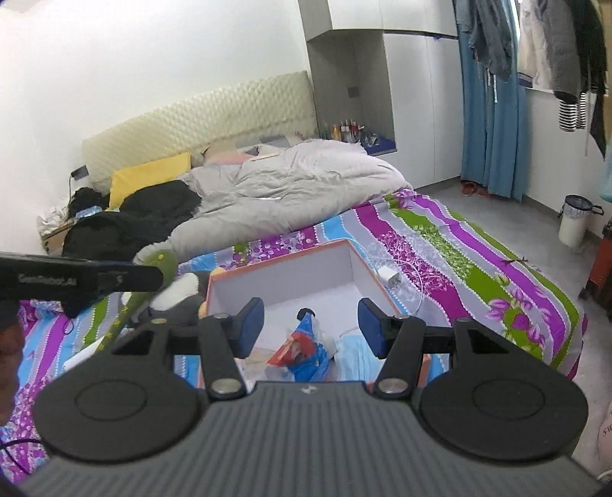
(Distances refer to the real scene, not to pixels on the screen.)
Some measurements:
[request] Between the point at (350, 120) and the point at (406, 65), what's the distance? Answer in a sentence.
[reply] The vector from the point at (350, 120) to the point at (406, 65) has a length of 0.66 meters.
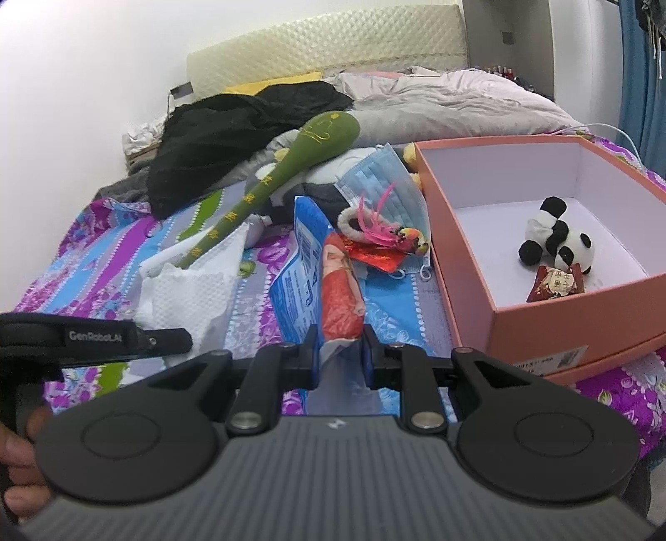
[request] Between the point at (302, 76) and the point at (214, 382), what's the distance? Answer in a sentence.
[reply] The vector from the point at (302, 76) to the point at (214, 382) has a length of 1.96 meters.
